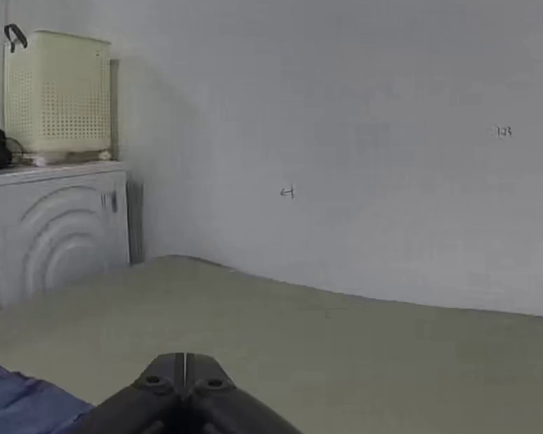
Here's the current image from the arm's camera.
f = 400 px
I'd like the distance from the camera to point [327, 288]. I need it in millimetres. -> 1236 mm
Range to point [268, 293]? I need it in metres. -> 1.113 m
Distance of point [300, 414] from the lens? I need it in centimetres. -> 57.8 cm
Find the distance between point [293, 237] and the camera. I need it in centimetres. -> 126.8 cm
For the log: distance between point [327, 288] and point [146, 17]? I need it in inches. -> 48.0 in
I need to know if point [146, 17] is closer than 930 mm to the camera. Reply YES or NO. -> NO
